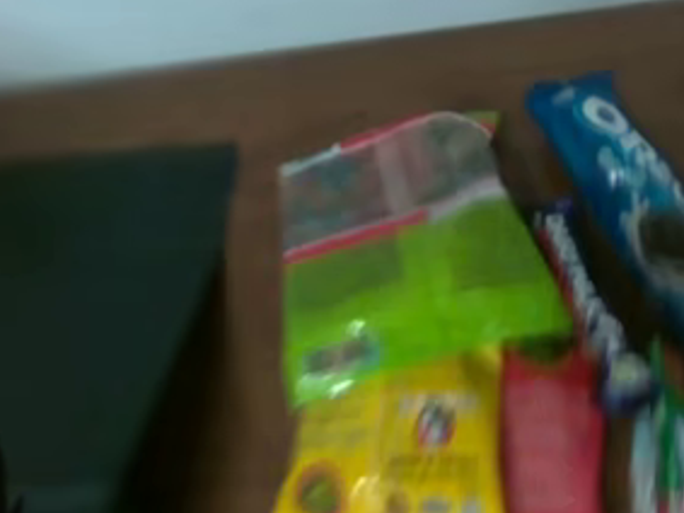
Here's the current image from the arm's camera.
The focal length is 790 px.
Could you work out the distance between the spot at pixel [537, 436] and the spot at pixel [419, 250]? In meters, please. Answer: I'd say 0.107 m.
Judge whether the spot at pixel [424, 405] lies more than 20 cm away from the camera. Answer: Yep.
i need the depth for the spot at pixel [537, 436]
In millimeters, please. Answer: It's 357 mm away.
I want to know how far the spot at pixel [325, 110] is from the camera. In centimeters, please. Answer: Depth: 52.5 cm.
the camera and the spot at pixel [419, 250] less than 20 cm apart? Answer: Nope.
